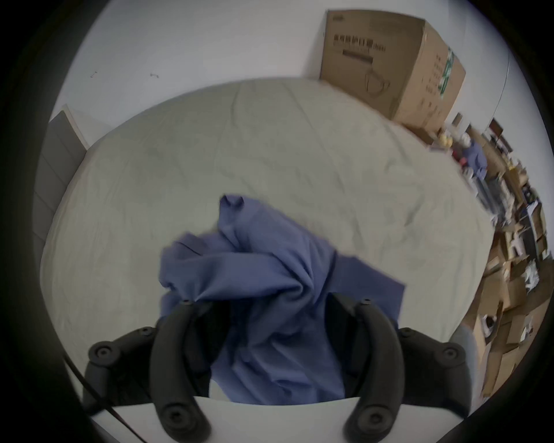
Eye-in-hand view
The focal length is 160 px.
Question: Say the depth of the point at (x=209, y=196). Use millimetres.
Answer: ~240 mm.

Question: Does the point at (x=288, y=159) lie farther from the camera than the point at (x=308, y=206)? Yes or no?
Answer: Yes.

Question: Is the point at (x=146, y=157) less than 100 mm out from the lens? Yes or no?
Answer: No.

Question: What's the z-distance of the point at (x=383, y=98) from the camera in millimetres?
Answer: ~420 mm.

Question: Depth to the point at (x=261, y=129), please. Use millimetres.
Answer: ~336 mm.

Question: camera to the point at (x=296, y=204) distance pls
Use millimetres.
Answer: ~238 mm.

